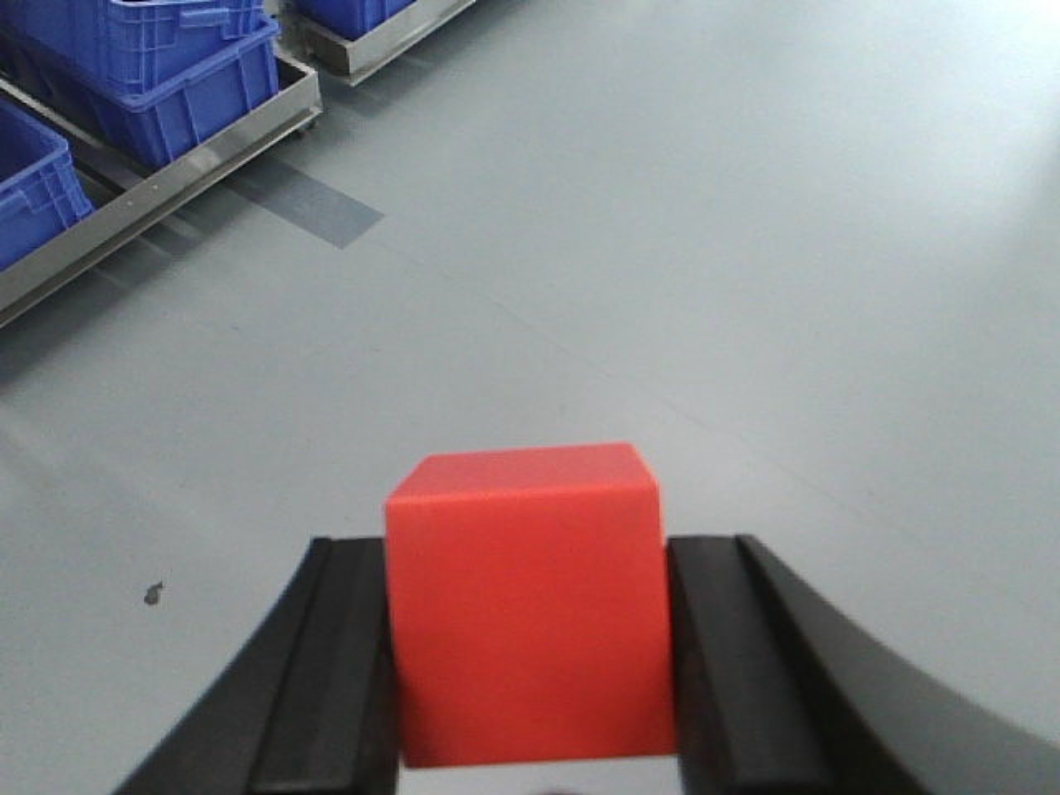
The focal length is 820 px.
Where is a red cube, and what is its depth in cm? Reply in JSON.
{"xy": [532, 603], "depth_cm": 10.8}
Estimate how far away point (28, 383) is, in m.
1.553
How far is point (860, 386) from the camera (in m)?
1.450
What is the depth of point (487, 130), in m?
1.909
